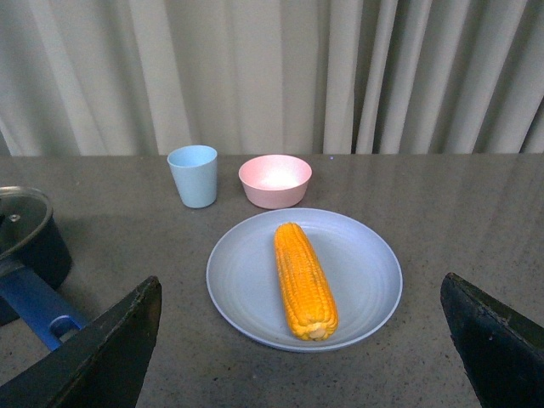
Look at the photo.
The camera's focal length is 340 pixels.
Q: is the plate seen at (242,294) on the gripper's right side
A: no
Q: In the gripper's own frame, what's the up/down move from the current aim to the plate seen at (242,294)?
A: 20.8 cm down
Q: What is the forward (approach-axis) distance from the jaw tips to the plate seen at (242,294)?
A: 20.8 cm
